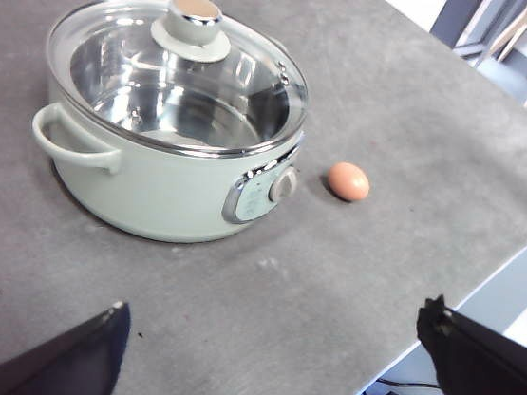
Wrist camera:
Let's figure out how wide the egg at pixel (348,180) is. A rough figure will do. about 6 cm
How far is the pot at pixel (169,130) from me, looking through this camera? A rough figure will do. about 53 cm
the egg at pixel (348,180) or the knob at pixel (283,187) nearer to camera the knob
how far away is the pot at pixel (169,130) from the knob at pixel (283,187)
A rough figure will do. about 19 cm
